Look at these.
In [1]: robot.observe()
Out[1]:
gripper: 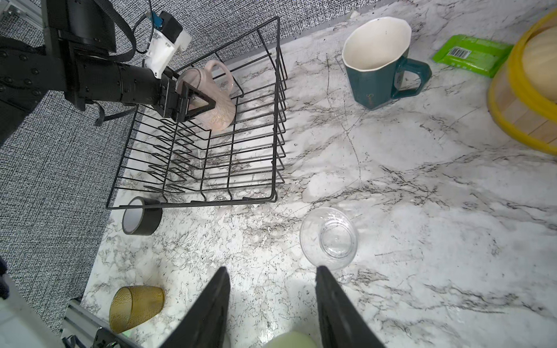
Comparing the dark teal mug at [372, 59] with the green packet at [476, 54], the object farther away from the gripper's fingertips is the green packet.
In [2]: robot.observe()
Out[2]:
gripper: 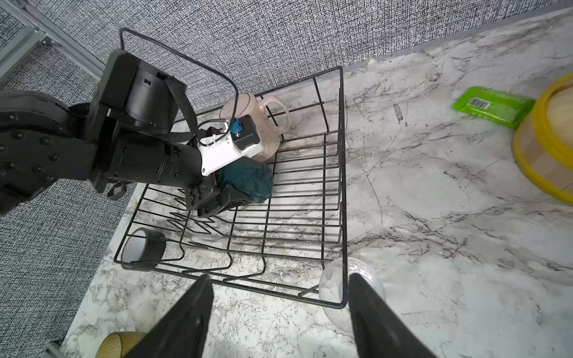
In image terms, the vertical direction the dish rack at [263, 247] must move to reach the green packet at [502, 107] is up.
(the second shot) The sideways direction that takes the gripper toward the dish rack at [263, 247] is left.
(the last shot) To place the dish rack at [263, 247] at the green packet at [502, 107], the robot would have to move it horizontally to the right in the image.
